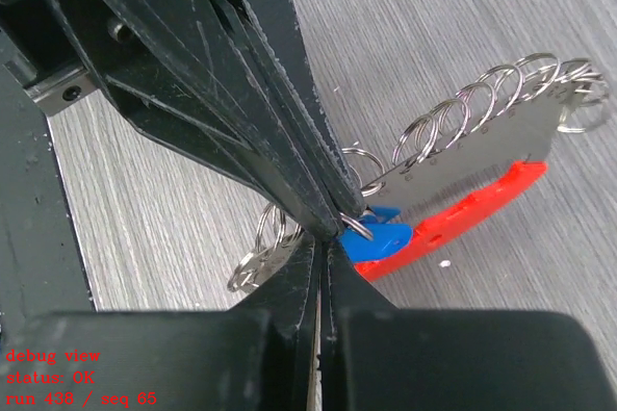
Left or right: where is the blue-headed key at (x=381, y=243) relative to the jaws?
Easy: right.
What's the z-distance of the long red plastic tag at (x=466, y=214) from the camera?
About 17.5 cm.
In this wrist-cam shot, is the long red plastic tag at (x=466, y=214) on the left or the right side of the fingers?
right
